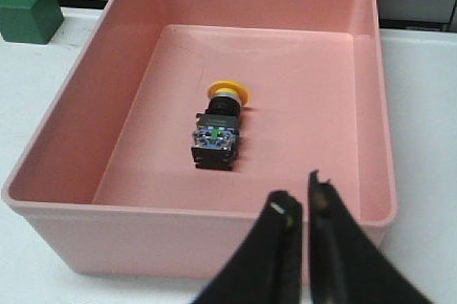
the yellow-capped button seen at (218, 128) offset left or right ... Left: 2.7 in.
